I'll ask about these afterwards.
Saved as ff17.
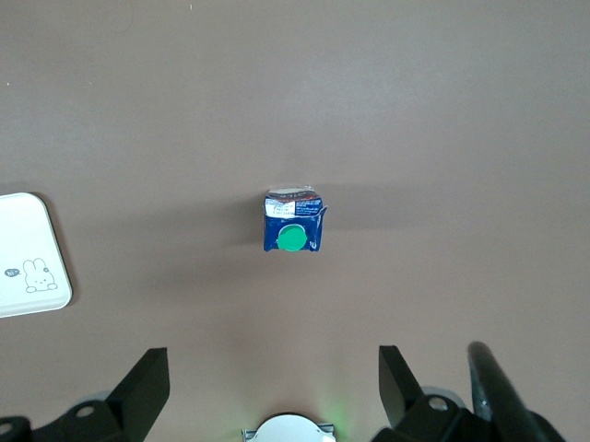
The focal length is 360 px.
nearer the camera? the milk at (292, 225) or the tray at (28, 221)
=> the milk
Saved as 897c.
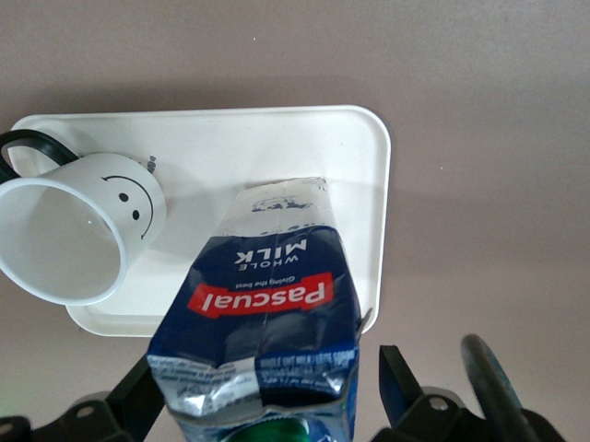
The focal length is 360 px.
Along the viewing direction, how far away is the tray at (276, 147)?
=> approximately 281 millimetres
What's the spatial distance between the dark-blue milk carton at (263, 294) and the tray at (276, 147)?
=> approximately 168 millimetres
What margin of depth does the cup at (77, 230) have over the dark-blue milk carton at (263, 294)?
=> approximately 151 millimetres
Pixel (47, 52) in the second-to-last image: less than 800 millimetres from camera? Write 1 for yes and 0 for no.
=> 1
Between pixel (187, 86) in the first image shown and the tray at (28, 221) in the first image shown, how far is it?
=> approximately 373 millimetres
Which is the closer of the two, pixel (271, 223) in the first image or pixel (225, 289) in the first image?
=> pixel (271, 223) in the first image
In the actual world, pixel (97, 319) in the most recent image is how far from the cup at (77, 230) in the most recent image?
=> approximately 123 millimetres
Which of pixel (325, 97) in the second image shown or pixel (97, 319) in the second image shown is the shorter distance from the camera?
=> pixel (325, 97) in the second image shown
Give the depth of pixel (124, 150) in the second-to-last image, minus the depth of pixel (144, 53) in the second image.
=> 341 millimetres
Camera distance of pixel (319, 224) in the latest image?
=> approximately 192 millimetres
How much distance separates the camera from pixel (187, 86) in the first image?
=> approximately 578 millimetres
